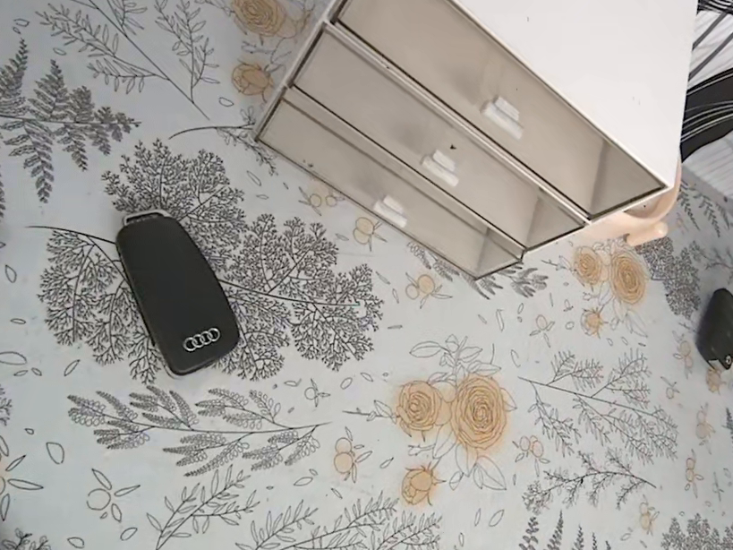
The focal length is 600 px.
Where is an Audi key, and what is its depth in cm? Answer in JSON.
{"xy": [174, 286], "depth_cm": 26.1}
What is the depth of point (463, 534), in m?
0.338
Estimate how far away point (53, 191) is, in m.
0.259
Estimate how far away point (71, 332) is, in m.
0.253
